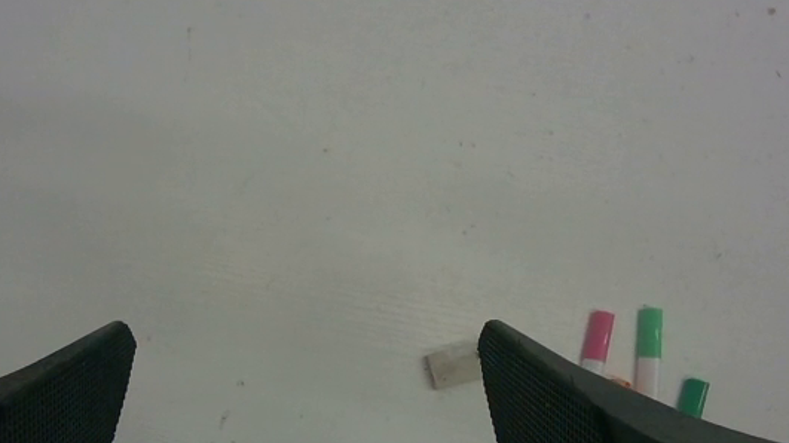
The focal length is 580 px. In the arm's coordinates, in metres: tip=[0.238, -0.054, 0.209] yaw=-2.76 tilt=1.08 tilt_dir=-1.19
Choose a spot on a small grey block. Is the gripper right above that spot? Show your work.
Small grey block: at (452, 366)
Going straight down, the gripper lands at: (312, 389)
Gap right in the image ≈ 0.080 m
Gap up in the image ≈ 0.012 m
Image right, in the arm's axes = (cos(yaw), sin(yaw)) = (cos(-2.76), sin(-2.76)) = (-0.928, -0.372)
Image up, in the arm's axes = (-sin(yaw), cos(yaw)) = (0.372, -0.928)
Move = gap right · image right + gap up · image up = 0.080 · (-0.928, -0.372) + 0.012 · (0.372, -0.928) = (-0.070, -0.041) m
Target = tip + move = (0.238, -0.054) + (-0.070, -0.041) = (0.168, -0.095) m
Length of the move = √((-0.070)² + (-0.041)²) = 0.081 m
Lined up (within 0.02 m)? 0.081 ≥ 0.02, so no
